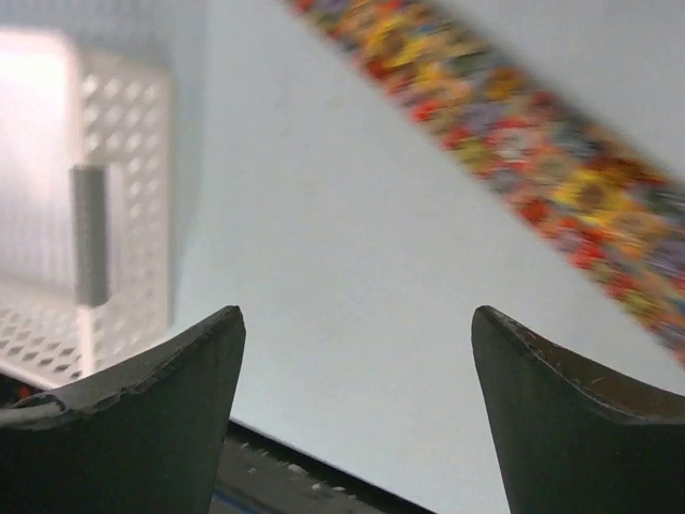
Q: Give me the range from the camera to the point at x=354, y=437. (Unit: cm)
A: about 31.6 centimeters
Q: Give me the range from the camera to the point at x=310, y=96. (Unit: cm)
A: about 27.4 centimeters
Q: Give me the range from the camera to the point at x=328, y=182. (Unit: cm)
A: about 28.2 centimeters
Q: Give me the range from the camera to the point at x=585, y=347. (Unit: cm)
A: about 24.5 centimeters
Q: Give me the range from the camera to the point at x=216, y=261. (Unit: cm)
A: about 32.8 centimeters
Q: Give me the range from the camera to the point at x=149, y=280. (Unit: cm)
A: about 33.3 centimeters
